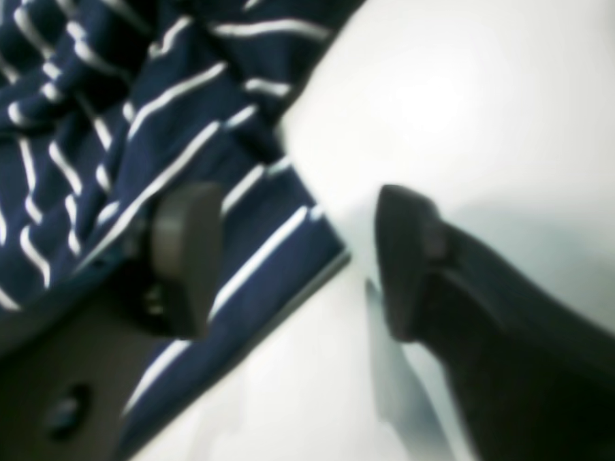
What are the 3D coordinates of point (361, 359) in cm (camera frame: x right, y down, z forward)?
(2.1, 5.0, 14.6)

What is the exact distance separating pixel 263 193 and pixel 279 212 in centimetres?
1.1

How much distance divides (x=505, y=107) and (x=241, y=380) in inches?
6.08

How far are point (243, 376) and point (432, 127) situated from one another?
130mm

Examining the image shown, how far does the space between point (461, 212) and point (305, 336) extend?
7.9 centimetres

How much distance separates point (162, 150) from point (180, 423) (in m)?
0.119

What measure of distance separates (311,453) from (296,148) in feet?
0.413

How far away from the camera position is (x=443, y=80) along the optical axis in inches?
6.31

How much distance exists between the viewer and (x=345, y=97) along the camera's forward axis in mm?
169

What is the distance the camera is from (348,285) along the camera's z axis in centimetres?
15.2

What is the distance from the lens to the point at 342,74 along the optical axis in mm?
171

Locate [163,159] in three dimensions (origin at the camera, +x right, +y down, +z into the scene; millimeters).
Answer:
(-65, -32, 166)

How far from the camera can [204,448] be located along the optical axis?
152mm

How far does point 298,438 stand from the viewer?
145mm

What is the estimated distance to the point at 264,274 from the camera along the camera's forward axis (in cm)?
15.7

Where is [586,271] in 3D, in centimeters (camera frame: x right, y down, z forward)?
(9.9, 1.5, 13.5)

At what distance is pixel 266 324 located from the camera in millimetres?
156

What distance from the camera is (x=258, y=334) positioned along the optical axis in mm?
156
